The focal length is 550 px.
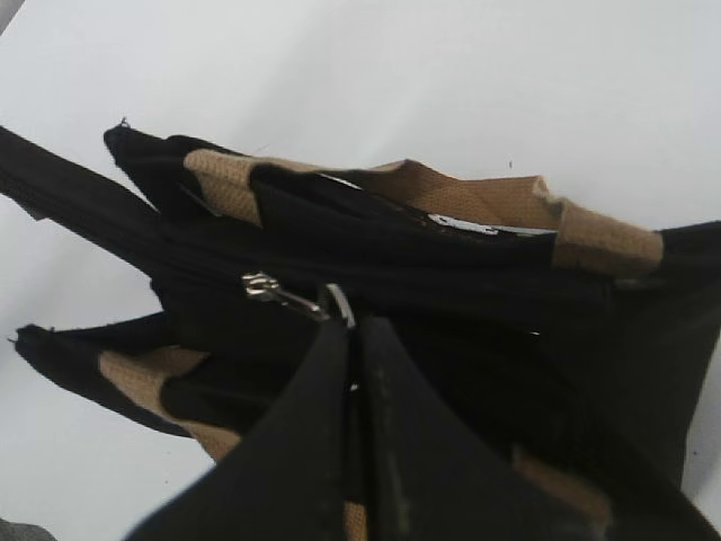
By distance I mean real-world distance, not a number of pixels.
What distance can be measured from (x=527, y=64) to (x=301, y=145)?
168 mm

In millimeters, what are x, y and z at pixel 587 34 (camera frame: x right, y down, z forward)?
(140, -135, 348)

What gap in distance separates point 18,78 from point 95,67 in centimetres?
11.5

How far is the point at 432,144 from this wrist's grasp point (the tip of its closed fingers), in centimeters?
27.2

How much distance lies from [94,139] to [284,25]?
0.21 metres

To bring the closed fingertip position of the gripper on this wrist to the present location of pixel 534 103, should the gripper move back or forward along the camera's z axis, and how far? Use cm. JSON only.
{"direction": "forward", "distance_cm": 22.9}

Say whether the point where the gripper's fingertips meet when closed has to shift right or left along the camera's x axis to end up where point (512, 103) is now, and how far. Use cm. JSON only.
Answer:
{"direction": "right", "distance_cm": 9.7}

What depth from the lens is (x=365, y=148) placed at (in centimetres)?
39.2

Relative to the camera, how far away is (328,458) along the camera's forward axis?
0.07m

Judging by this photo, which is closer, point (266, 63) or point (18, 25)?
point (266, 63)

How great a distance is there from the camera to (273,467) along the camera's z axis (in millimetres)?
69

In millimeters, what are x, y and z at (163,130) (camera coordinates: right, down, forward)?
(-173, -105, 484)

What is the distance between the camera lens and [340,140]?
1.321 ft

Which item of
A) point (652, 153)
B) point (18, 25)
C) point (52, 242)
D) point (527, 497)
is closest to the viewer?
point (527, 497)

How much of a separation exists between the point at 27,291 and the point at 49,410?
0.377 feet

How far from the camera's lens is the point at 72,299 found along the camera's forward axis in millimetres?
466

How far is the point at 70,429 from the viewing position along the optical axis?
42.4 centimetres

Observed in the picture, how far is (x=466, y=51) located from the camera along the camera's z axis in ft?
1.25

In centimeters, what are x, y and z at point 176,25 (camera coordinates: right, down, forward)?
(-17.3, -20.9, 51.8)

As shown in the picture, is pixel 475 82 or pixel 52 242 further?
pixel 52 242

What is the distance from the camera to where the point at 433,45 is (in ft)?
1.29

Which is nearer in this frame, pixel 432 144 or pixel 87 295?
pixel 432 144

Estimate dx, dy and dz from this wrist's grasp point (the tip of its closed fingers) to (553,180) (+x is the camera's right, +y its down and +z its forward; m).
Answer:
(0.115, -0.067, 0.209)

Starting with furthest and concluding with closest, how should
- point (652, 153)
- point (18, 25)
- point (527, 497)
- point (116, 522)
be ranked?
point (18, 25)
point (116, 522)
point (652, 153)
point (527, 497)

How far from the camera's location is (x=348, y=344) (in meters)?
0.10

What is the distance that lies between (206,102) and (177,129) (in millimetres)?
35

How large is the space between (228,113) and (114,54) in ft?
0.56
